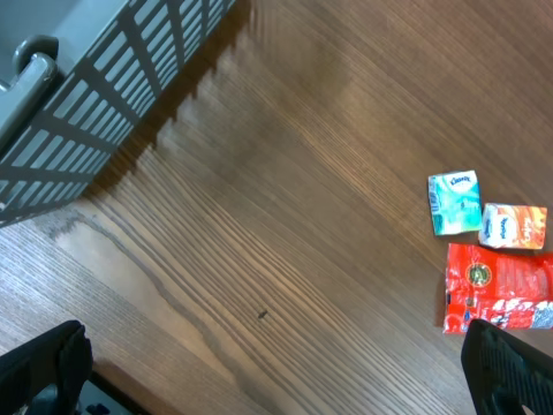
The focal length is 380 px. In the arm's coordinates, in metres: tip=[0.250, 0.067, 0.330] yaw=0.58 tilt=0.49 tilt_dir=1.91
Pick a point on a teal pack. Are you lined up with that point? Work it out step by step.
Teal pack: pixel (454, 186)
Going straight down, the gripper lands at: (238, 241)
Error right in the picture ~ 0.250 m
Error up in the picture ~ 0.068 m
Picture right, in the arm's axes = (cos(yaw), sin(yaw)) = (cos(0.58), sin(0.58)) = (0.836, 0.548)
Picture up, in the arm's axes = (-sin(yaw), cos(yaw)) = (-0.548, 0.836)
Move = error right * picture right + error up * picture up = 0.250 * (0.836, 0.548) + 0.068 * (-0.548, 0.836) = (0.172, 0.194) m
New position = tip + move = (0.250, 0.067) + (0.172, 0.194) = (0.422, 0.261) m
Distance to move = sqrt(0.172**2 + 0.194**2) = 0.259 m
Lined up (within 0.02 m)? 0.259 >= 0.02, so no
